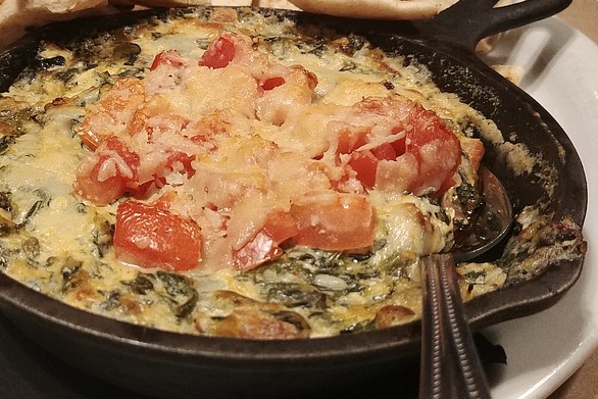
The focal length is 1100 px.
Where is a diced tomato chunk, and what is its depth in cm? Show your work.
Pixel: (156, 237)
Edges: (116, 221), (200, 254)
Size in the image = sqrt((200 - 116)^2 + (254 - 221)^2) = 90 px
Real size ≈ 2.1 cm
Distance = focal length * real size / size in the image = 1100 * 2.1 / 90 = 25.7 cm
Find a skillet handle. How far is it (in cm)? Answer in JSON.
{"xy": [499, 18], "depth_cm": 34.9}
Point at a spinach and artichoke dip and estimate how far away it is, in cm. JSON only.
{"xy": [220, 176], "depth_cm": 27.3}
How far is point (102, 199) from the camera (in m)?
0.277
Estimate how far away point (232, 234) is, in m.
0.262
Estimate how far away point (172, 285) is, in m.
0.252
